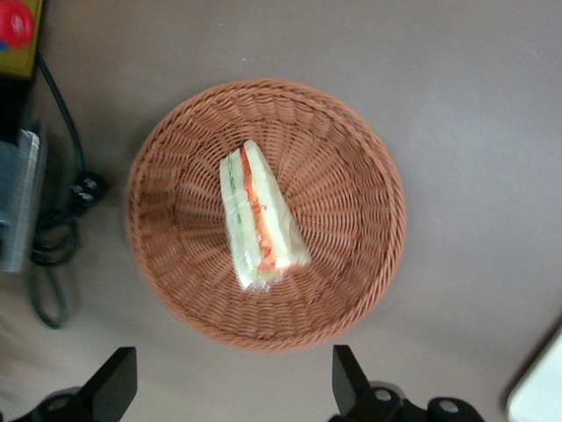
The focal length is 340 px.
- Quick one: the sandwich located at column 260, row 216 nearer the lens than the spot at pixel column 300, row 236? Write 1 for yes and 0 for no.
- 1
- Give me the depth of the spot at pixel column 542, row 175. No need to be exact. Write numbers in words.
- Three hundred seventy-one millimetres.
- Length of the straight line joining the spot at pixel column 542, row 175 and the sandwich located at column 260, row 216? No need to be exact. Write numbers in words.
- Three hundred fourteen millimetres.
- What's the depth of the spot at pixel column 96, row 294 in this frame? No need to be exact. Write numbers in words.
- Four hundred forty-three millimetres.
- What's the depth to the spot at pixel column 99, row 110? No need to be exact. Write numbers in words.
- Three hundred eighty-eight millimetres.
